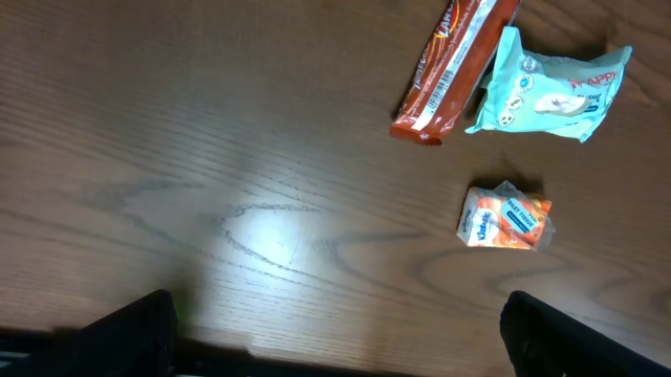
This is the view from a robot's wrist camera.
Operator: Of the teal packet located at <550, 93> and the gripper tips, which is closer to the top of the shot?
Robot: the teal packet located at <550, 93>
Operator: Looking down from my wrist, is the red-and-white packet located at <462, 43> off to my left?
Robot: no
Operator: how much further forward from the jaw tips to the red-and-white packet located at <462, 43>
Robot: 0.208 m
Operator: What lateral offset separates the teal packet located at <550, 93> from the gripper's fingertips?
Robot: 0.162 m right
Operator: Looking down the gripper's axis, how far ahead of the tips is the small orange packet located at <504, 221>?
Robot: 0.198 m
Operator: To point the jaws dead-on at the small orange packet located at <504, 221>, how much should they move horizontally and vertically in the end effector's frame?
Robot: 0.155 m right, then 0.093 m down
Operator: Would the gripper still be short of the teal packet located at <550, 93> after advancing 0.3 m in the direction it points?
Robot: no
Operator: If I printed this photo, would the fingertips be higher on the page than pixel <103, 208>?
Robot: no
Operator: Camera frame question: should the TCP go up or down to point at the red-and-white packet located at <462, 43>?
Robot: up
